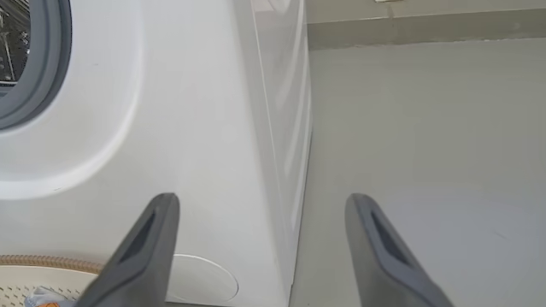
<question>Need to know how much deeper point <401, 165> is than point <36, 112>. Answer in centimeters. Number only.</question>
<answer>32</answer>
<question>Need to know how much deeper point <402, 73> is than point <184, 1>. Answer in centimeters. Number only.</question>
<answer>65</answer>
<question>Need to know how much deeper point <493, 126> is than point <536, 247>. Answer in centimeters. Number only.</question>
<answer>19</answer>
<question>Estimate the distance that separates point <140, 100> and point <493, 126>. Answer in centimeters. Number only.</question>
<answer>64</answer>
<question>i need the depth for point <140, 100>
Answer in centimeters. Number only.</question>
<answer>33</answer>
